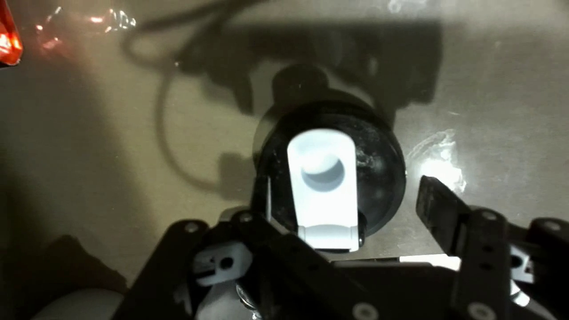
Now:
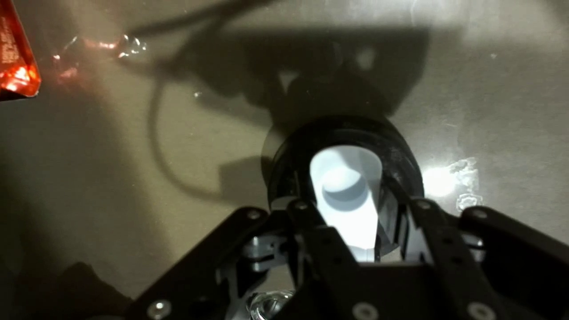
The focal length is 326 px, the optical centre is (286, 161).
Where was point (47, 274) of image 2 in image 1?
[34, 246]
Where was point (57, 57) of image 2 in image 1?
[40, 27]
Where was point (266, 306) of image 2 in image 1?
hidden
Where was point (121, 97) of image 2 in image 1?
[104, 67]
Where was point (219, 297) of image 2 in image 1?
on the gripper
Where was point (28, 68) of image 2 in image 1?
[10, 36]
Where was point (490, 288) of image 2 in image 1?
on the gripper
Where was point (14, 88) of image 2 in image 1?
out of view
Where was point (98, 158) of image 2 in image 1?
[82, 130]
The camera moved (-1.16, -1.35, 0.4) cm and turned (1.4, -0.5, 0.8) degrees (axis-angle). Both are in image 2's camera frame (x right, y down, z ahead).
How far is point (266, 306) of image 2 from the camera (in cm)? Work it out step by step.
Match in image 1: hidden, so can't triangulate
Depth by eye ≈ 29.0 cm
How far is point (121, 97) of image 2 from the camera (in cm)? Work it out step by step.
Match in image 1: (104, 67)
Lens distortion: small
With the camera's turn undone = (104, 67) rotated by (-1.4, 0.5, -0.8) degrees = (108, 78)
Parallax in y = 78 − 97 = -19 px
Pixels from centre = 78 − 161 = -83 px
Depth = (focal length × move down − pixels from centre × move ahead) / parallax = (326 × (-1.35) − (-83) × 0.4) / (-19) = (-440.1 − (-33.2)) / (-19) = -406.9 / (-19) = 21.4 cm
